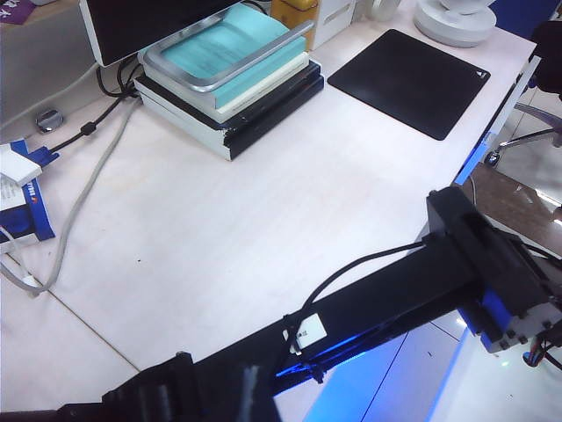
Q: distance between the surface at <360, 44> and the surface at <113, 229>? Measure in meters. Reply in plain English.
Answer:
The surface at <113, 229> lies at a distance from the surface at <360, 44> of about 0.712 m.
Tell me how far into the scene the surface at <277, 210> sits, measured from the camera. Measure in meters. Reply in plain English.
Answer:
The surface at <277, 210> is at a depth of 0.625 m.
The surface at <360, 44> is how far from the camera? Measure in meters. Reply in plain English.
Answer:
Along the camera's viewing axis, the surface at <360, 44> is 0.955 m out.
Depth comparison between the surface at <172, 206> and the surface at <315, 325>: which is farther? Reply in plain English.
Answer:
Comparing how far the surface at <172, 206> and the surface at <315, 325> are from the camera, the farther is the surface at <172, 206>.
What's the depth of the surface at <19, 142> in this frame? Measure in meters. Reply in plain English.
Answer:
The surface at <19, 142> has a depth from the camera of 0.615 m.
